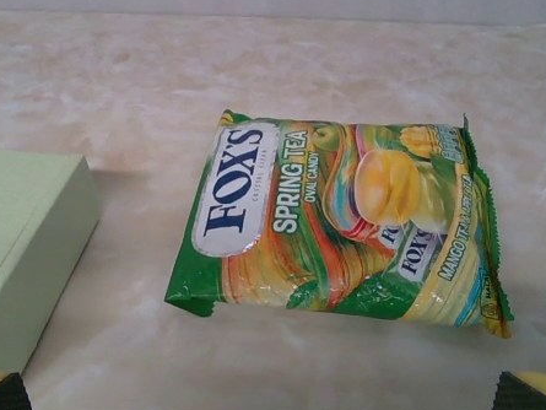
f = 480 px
farther object (point (x=501, y=316) | point (x=486, y=12))	Point (x=486, y=12)
point (x=246, y=106) depth from viewpoint	0.332 m
lens-to-point (x=362, y=167) distance	0.241 m
point (x=297, y=282) depth from viewpoint	0.204 m
deeper of point (x=234, y=281) and point (x=291, y=177)	Point (x=291, y=177)
3D distance between point (x=501, y=316) and point (x=246, y=106)	0.209 m
